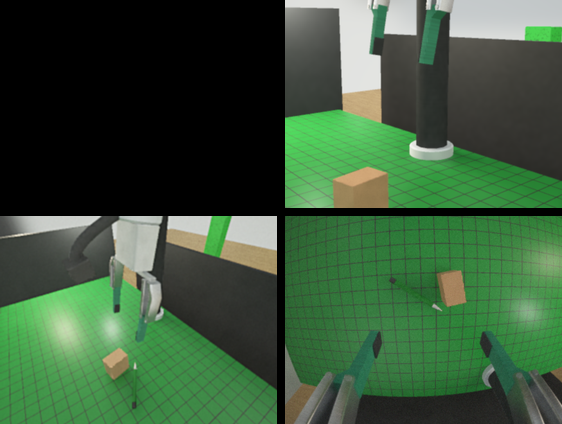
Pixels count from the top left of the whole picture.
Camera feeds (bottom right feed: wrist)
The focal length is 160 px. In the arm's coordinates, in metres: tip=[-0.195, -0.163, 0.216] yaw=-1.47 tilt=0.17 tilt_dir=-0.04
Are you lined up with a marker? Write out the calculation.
Marker: at (413, 293)
Going straight down, the gripper lands at: (423, 295)
Offset right in the picture ~ -0.022 m
Offset up in the picture ~ 0.006 m
Picture right, in the arm's axes = (cos(yaw), sin(yaw)) = (cos(-1.47), sin(-1.47)) = (0.101, -0.995)
Picture up, in the arm's axes = (-sin(yaw), cos(yaw)) = (0.995, 0.101)
Move = offset right * picture right + offset up * picture up = -0.022 * (0.101, -0.995) + 0.006 * (0.995, 0.101) = (0.004, 0.022) m
Target = tip + move = (-0.195, -0.163) + (0.004, 0.022) = (-0.191, -0.141) m
Length of the move = sqrt(0.004**2 + 0.022**2) = 0.022 m
Lined up (within 0.02 m)? 0.022 >= 0.02, so no
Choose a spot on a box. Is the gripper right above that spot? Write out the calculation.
Box: at (451, 288)
Going straight down, the gripper lands at: (423, 295)
Offset right in the picture ~ 0.052 m
Offset up in the picture ~ 0.027 m
Picture right, in the arm's axes = (cos(yaw), sin(yaw)) = (cos(-1.47), sin(-1.47)) = (0.101, -0.995)
Picture up, in the arm's axes = (-sin(yaw), cos(yaw)) = (0.995, 0.101)
Move = offset right * picture right + offset up * picture up = 0.052 * (0.101, -0.995) + 0.027 * (0.995, 0.101) = (0.032, -0.049) m
Target = tip + move = (-0.195, -0.163) + (0.032, -0.049) = (-0.163, -0.212) m
Length of the move = sqrt(0.032**2 + (-0.049)**2) = 0.059 m
Lined up (within 0.02 m)? 0.059 >= 0.02, so no
